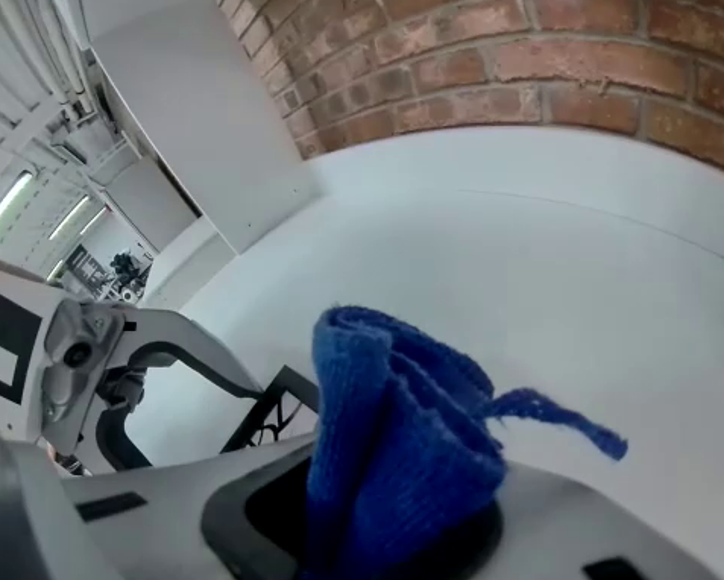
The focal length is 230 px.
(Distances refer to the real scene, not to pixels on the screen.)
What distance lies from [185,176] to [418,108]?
1.318 feet

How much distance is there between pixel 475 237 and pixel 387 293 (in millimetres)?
108

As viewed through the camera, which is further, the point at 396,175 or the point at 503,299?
the point at 396,175

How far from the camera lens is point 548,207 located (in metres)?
0.213

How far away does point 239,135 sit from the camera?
372mm

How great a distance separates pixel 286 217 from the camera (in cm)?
48.2

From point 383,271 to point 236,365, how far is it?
156 millimetres

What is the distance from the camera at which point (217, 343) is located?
0.135 meters

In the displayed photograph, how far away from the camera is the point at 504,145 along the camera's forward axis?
217 mm

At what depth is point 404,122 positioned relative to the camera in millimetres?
349

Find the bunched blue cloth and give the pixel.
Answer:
[398,418]

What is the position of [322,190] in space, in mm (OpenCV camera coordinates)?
(-87, -223, 497)

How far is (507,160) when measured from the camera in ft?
0.743

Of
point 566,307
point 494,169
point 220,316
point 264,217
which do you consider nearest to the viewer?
point 566,307

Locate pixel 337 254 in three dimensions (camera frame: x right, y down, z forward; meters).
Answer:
(-0.030, -0.045, 0.287)

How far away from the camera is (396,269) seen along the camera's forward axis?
0.223m

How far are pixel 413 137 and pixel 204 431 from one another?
1.376ft

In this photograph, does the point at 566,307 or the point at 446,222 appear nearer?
the point at 566,307
